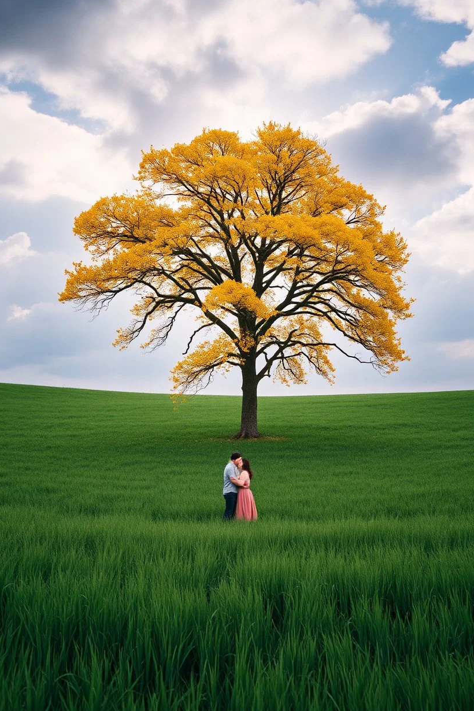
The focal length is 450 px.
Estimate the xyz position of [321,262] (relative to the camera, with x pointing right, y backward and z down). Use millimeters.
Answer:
(4476, -23568, -4941)

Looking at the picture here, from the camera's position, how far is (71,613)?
3080mm

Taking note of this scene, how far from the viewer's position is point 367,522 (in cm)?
827

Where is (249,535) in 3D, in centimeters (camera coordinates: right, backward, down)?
(18, -629, 254)

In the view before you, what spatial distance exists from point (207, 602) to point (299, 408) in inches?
1596

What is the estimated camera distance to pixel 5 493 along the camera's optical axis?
1299 cm

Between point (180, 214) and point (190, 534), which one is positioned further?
point (180, 214)

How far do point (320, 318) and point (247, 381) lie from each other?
603 centimetres

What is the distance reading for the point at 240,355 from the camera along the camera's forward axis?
24.0 metres

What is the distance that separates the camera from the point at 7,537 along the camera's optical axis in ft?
19.8

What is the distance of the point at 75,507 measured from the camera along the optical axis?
36.7ft

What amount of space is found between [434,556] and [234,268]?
2281 cm

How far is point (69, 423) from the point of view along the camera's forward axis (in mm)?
32161

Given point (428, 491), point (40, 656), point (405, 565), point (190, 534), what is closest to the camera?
point (40, 656)

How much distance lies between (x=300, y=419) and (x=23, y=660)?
33841 millimetres

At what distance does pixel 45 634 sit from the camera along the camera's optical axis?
109 inches

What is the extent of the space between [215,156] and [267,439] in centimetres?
1568

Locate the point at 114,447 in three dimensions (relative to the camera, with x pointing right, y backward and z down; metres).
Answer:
(-6.49, -23.58, 4.87)

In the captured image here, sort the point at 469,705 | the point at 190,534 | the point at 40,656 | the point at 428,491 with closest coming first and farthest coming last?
the point at 469,705
the point at 40,656
the point at 190,534
the point at 428,491

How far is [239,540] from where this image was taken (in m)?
6.03

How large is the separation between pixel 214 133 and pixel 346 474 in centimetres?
1866

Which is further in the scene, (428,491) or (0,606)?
(428,491)

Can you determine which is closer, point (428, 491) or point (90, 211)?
point (428, 491)
